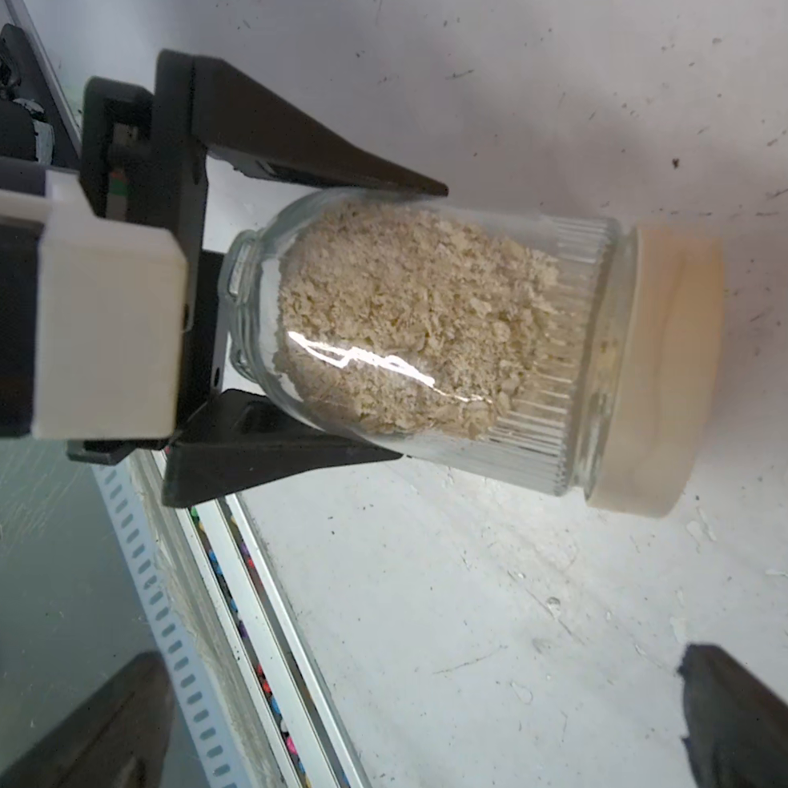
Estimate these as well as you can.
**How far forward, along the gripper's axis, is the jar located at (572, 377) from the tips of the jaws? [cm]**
5.8 cm

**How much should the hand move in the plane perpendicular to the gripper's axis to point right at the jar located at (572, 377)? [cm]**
right 3.7 cm, up 2.7 cm

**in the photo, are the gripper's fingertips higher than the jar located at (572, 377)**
no

